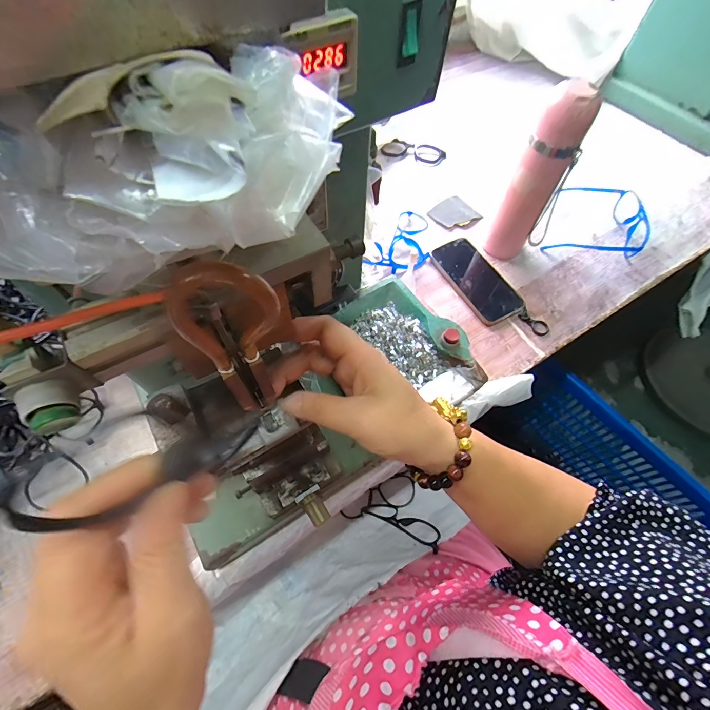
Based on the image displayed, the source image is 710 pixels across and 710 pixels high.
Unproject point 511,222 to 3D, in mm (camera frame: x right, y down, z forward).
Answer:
(241, -204, 554)

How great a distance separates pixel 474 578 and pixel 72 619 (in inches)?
17.08

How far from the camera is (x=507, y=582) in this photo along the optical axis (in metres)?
0.35

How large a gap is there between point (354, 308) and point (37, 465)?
413 mm

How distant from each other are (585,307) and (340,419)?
1.671 feet

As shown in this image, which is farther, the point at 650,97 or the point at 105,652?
the point at 650,97

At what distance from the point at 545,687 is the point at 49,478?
509mm

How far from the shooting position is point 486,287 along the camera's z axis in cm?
56.9

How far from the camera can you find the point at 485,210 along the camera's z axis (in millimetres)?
646

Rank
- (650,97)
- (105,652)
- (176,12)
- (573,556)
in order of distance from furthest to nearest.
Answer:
1. (650,97)
2. (573,556)
3. (105,652)
4. (176,12)

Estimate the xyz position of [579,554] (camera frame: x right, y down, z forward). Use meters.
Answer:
(0.167, 0.148, 0.268)

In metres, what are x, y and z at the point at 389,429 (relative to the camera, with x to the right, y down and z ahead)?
(0.022, 0.049, 0.236)

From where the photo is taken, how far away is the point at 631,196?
0.60 m

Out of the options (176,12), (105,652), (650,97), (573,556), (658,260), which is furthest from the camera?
(650,97)

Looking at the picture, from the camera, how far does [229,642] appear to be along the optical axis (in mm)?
473

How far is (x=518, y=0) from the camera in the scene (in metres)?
0.86

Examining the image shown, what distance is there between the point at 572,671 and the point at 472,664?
58 mm

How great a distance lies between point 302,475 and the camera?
363mm

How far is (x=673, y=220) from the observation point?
0.68m

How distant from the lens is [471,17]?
0.87 meters

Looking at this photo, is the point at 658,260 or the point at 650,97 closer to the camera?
the point at 658,260

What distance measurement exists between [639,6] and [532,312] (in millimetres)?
694
